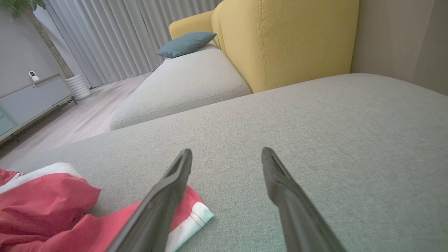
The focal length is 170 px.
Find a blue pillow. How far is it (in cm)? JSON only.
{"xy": [184, 44], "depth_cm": 151.3}
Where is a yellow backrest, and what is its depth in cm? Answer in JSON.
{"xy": [285, 39], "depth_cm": 47.2}
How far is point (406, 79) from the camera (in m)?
0.40
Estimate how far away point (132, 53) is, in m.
3.28
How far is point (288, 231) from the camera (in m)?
0.07
